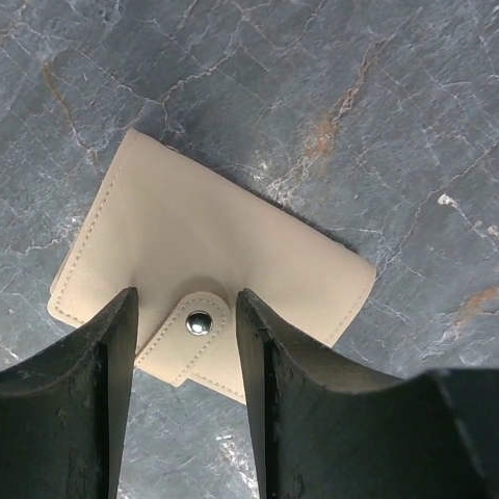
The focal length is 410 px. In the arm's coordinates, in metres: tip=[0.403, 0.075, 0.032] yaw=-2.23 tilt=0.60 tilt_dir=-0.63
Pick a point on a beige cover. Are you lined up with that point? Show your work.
Beige cover: pixel (171, 231)
Spot straight below the gripper: (185, 299)
Error right in the picture ≈ -0.005 m
Error up in the picture ≈ 0.026 m
Picture right, in the arm's axes = (cos(yaw), sin(yaw)) = (cos(-2.23), sin(-2.23)) = (-0.612, -0.790)
Picture up, in the arm's axes = (-sin(yaw), cos(yaw)) = (0.790, -0.612)
Move = error right · picture right + error up · picture up = -0.005 · (-0.612, -0.790) + 0.026 · (0.790, -0.612) = (0.024, -0.012) m
Target = tip + move = (0.403, 0.075) + (0.024, -0.012) = (0.427, 0.063) m
Distance to move = √(0.024² + (-0.012)²) = 0.027 m
Lined up (within 0.02 m)? 0.027 ≥ 0.02, so no
